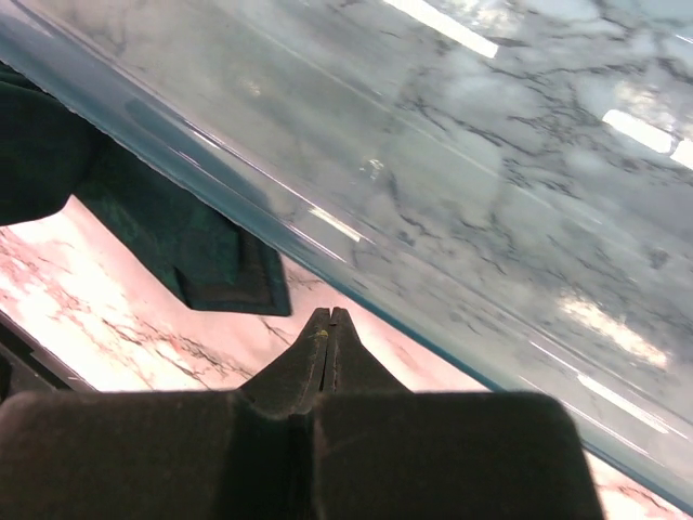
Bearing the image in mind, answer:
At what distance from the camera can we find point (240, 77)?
0.544ft

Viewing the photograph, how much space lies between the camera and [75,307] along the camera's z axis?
0.868 feet

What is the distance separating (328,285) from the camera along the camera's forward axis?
0.613 feet

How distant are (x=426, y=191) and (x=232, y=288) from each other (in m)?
0.099

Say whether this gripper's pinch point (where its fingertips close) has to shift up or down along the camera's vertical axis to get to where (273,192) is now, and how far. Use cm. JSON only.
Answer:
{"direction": "up", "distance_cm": 4.9}

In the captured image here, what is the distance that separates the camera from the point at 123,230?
0.207 metres

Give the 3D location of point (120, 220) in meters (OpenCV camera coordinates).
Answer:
(-0.111, -0.020, 0.205)

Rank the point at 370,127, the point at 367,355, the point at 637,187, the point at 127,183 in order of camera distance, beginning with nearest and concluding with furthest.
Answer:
the point at 367,355 < the point at 637,187 < the point at 370,127 < the point at 127,183

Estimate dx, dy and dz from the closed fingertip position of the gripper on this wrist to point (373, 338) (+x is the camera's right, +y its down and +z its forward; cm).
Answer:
(1.7, 1.4, 4.1)

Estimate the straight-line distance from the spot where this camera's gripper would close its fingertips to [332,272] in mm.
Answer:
38

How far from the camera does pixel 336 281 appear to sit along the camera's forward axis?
0.184 m

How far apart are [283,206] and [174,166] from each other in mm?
49

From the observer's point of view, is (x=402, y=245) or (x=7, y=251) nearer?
(x=402, y=245)

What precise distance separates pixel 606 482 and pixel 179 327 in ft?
0.714

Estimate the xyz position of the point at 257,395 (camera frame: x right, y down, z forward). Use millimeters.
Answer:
(-17, 24, 76)

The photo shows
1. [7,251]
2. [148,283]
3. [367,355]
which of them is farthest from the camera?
[7,251]

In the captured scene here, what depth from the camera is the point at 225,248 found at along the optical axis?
18.3 cm

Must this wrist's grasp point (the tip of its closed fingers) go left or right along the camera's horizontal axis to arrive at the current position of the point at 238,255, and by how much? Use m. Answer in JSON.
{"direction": "left", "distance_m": 0.042}

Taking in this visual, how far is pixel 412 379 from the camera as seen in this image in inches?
7.49

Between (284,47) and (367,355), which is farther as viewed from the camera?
(284,47)

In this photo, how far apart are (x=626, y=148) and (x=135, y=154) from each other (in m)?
0.185

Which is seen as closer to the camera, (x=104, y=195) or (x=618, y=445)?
(x=618, y=445)

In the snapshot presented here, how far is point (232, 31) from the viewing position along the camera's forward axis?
0.160m

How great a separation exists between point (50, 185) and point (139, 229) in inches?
1.54

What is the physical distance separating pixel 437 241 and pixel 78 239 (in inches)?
7.99

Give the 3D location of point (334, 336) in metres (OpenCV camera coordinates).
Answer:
(-0.004, 0.020, 0.114)

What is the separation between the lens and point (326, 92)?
15.6cm
